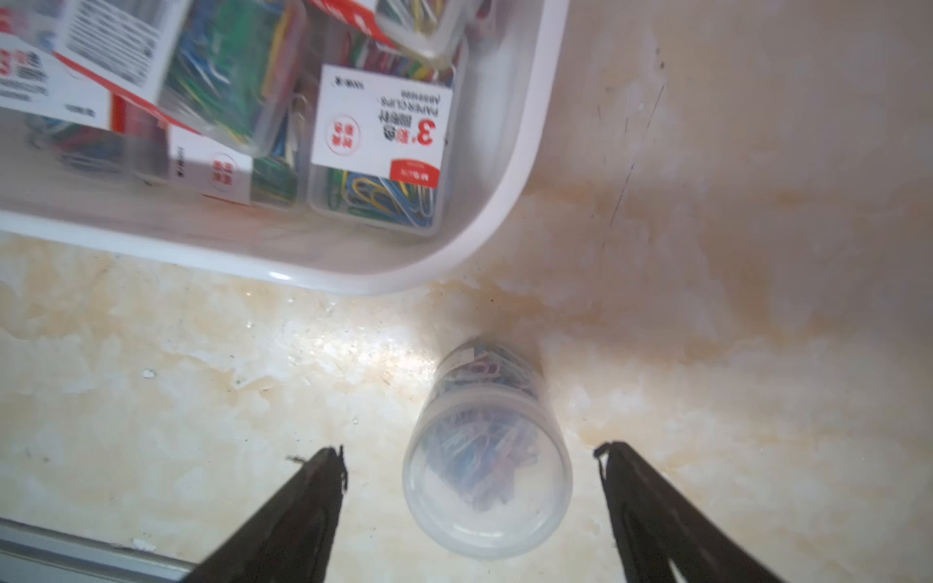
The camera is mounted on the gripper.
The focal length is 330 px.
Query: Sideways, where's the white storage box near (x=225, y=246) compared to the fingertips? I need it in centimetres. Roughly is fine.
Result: My estimate is 7 cm left.
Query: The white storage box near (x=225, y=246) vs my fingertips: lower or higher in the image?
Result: In the image, the white storage box near (x=225, y=246) appears higher than the fingertips.
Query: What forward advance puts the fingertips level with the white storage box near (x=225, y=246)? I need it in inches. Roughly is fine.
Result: The white storage box near (x=225, y=246): 1 in.
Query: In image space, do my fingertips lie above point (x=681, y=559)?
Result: Yes.
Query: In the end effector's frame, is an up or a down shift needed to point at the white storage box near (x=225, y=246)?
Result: The gripper should go up.
